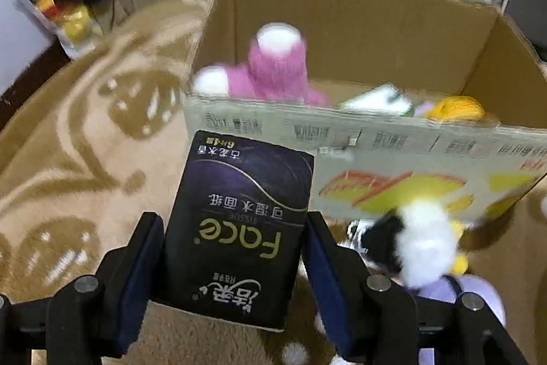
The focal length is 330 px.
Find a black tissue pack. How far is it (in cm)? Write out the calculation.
Location: (239, 230)
Endpoints: (170, 215), (302, 244)
Span in the image = sqrt((302 - 170)**2 + (244 - 215)**2) = 135 px
Physical span ~ 4.5 cm
Distance from the camera = focal length * physical span / span in the image = 330 * 4.5 / 135 = 11.0 cm
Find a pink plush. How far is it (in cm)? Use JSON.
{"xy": [274, 69], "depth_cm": 15.5}
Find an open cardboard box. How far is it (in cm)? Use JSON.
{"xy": [371, 144], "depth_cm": 14.7}
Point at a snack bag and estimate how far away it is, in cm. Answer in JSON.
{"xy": [49, 10], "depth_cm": 85.5}
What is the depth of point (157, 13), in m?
0.477
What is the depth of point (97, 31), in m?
0.979
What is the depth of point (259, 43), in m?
0.154
